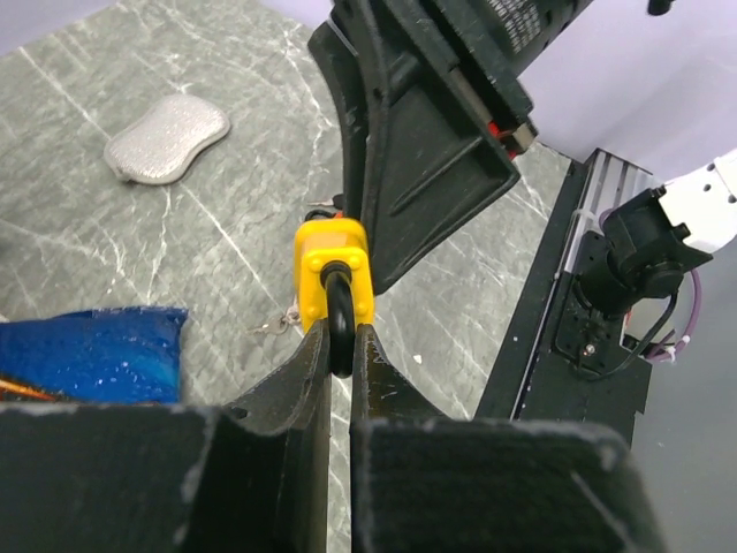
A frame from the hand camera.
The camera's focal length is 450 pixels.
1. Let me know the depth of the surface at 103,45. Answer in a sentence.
The surface at 103,45 appears at a camera distance of 0.607 m.
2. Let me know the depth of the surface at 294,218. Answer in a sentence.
The surface at 294,218 appears at a camera distance of 0.515 m.
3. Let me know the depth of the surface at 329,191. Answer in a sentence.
The surface at 329,191 appears at a camera distance of 0.547 m.
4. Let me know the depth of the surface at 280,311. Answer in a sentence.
The surface at 280,311 appears at a camera distance of 0.450 m.
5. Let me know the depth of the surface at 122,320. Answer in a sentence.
The surface at 122,320 appears at a camera distance of 0.381 m.
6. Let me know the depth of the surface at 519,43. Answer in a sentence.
The surface at 519,43 appears at a camera distance of 0.187 m.
